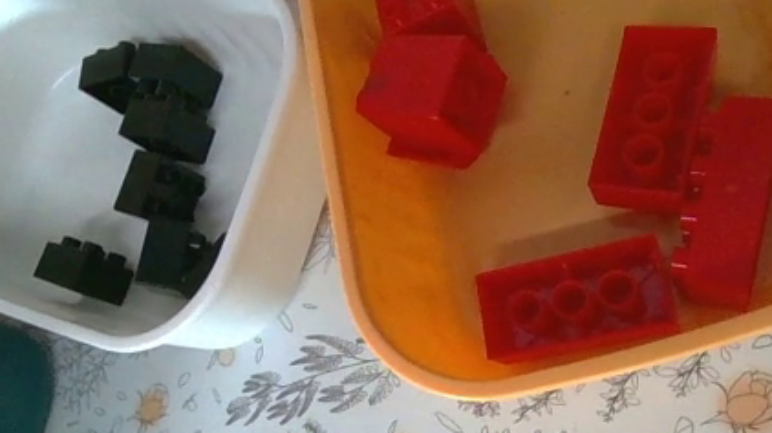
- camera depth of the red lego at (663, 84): 10 inches
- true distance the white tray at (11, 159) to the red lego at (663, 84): 14 inches
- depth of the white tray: 16 inches
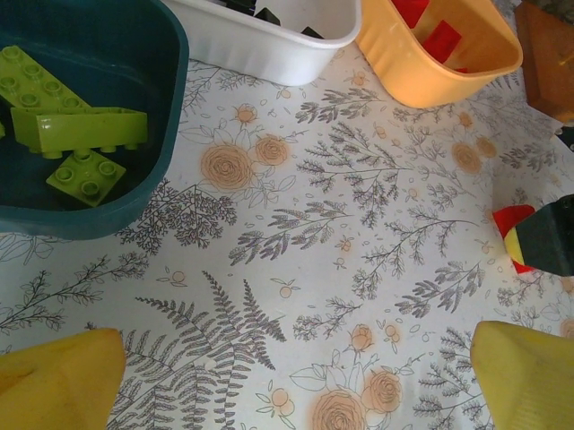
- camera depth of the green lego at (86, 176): 8 inches
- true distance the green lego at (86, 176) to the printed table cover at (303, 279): 6 inches
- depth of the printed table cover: 10 inches
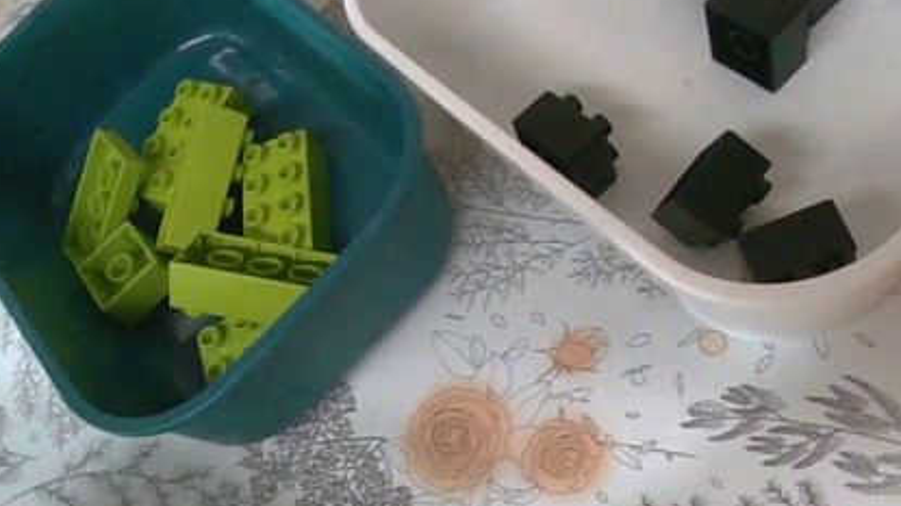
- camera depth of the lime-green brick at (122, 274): 14 inches
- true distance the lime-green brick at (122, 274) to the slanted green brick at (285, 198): 3 inches
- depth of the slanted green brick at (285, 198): 14 inches
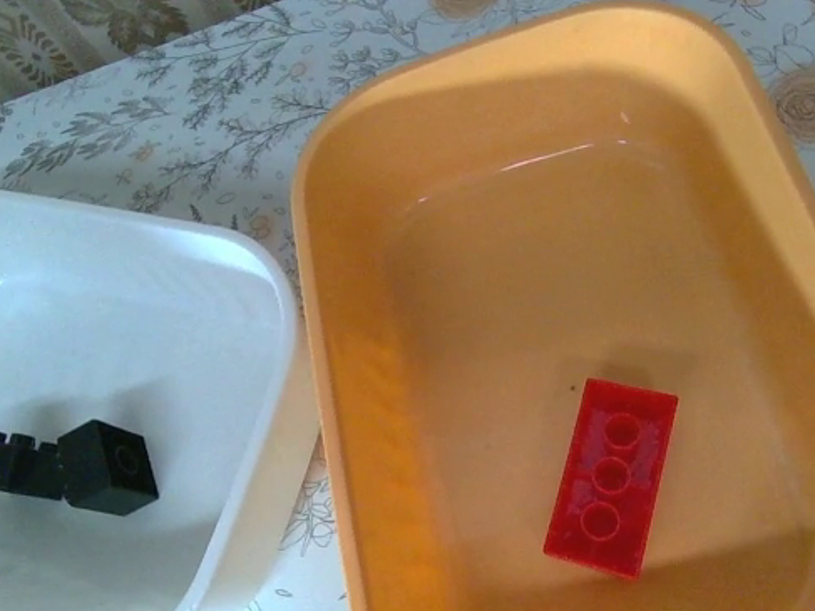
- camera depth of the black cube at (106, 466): 10 inches
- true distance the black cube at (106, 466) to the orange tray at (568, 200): 9 inches
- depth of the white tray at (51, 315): 13 inches
